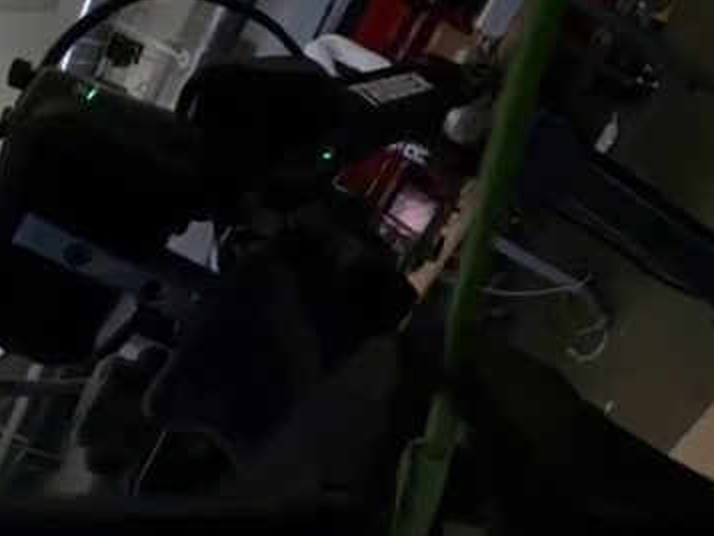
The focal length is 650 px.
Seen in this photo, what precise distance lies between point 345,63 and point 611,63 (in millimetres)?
1583

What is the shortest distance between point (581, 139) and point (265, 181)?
1.090 feet

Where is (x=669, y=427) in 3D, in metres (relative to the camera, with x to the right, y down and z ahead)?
(0.972, 0.495, 1.976)

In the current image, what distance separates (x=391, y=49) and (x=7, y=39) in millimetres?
2047

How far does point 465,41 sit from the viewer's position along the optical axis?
2.701 meters

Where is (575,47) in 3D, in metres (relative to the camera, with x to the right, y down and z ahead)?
(1.103, -1.117, 3.197)

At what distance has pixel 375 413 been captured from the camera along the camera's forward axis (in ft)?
0.246

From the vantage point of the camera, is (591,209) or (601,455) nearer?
(601,455)

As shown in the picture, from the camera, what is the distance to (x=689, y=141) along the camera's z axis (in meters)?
2.716

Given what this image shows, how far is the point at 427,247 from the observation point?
2844 mm

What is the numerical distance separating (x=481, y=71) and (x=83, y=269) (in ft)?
1.189

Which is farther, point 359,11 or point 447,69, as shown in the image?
point 359,11

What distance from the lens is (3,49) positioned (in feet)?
11.314

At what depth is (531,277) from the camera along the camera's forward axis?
3389 millimetres

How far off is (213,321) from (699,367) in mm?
2166

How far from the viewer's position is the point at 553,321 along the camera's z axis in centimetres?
310.2

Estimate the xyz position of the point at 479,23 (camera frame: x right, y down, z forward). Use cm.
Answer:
(44.4, -88.9, 231.1)

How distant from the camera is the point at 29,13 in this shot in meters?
3.503

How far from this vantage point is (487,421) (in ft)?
0.293

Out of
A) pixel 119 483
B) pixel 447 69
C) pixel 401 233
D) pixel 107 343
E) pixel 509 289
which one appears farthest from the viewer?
pixel 509 289

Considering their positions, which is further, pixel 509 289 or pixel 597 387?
pixel 509 289

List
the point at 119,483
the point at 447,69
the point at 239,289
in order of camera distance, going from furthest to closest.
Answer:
the point at 447,69 > the point at 119,483 > the point at 239,289

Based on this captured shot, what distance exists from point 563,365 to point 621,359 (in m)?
0.430
